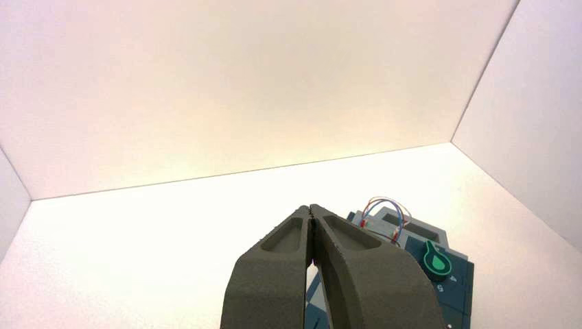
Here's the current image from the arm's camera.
Point [344, 60] is further than point [427, 232] by how much, in millimetres? Tell me briefly. Answer: The extra depth of point [344, 60] over point [427, 232] is 111 millimetres.
Where along the depth axis is point [303, 122], counting from the camera, in millimetres? Tell me briefly. Answer: The estimated depth of point [303, 122] from the camera is 710 millimetres.
Is point [425, 133] located more distant from the camera compared to point [386, 271]? Answer: yes
Distance, point [427, 232] to point [366, 62], in millimetres? Tell me briefly. Answer: The actual distance between point [427, 232] and point [366, 62] is close to 381 millimetres.
How far is point [386, 271] away from point [344, 60], in millimetres? Tell me briefly. Answer: The distance separating point [386, 271] and point [344, 60] is roughly 630 millimetres.
Looking at this photo, is point [366, 62] or point [350, 269] farther from where the picture was taken? Tell me briefly. Answer: Depth comparison of point [366, 62] and point [350, 269]: the farther is point [366, 62].
Straight-line distance, point [425, 133] to point [303, 122], in millimetres? Tell me briefly. Answer: A straight line from point [425, 133] to point [303, 122] would be 397 millimetres long.
